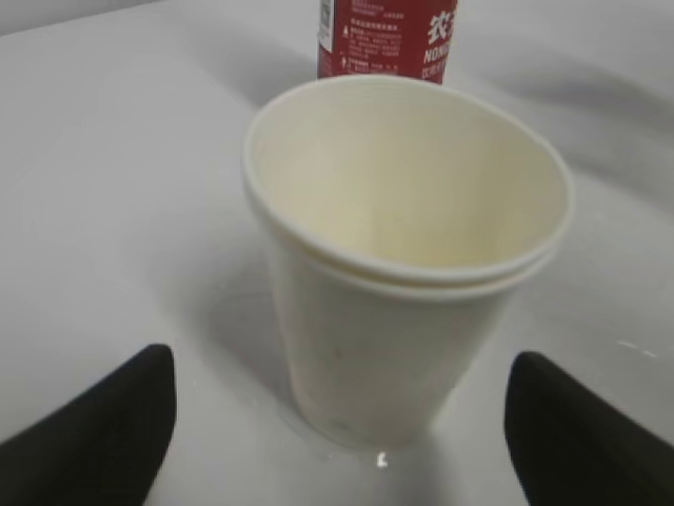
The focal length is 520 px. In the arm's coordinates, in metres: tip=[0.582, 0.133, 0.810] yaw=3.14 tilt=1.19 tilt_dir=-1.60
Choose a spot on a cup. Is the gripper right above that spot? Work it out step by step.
Cup: pixel (408, 202)
Spot straight below the gripper: (346, 372)
Error right in the picture ≈ 0.019 m
Error up in the picture ≈ 0.056 m
Picture right, in the arm's axes = (cos(yaw), sin(yaw)) = (cos(3.14), sin(3.14)) = (-1.000, 0.002)
Picture up, in the arm's axes = (-sin(yaw), cos(yaw)) = (-0.002, -1.000)
Move = error right × picture right + error up × picture up = 0.019 × (-1.000, 0.002) + 0.056 × (-0.002, -1.000) = (-0.019, -0.056) m
Target = tip + move = (0.582, 0.133) + (-0.019, -0.056) = (0.563, 0.077) m
Length of the move = √((-0.019)² + (-0.056)²) = 0.059 m
Lined up (within 0.02 m)? 0.059 ≥ 0.02, so no
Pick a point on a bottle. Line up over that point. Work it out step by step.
Bottle: pixel (396, 37)
Spot straight below the gripper: (346, 372)
Error right in the picture ≈ 0.021 m
Error up in the picture ≈ 0.147 m
Picture right, in the arm's axes = (cos(yaw), sin(yaw)) = (cos(3.14), sin(3.14)) = (-1.000, 0.002)
Picture up, in the arm's axes = (-sin(yaw), cos(yaw)) = (-0.002, -1.000)
Move = error right × picture right + error up × picture up = 0.021 × (-1.000, 0.002) + 0.147 × (-0.002, -1.000) = (-0.021, -0.147) m
Target = tip + move = (0.582, 0.133) + (-0.021, -0.147) = (0.561, -0.014) m
Length of the move = √((-0.021)² + (-0.147)²) = 0.148 m
Lined up before moving (within 0.02 m)? 0.148 ≥ 0.02, so no
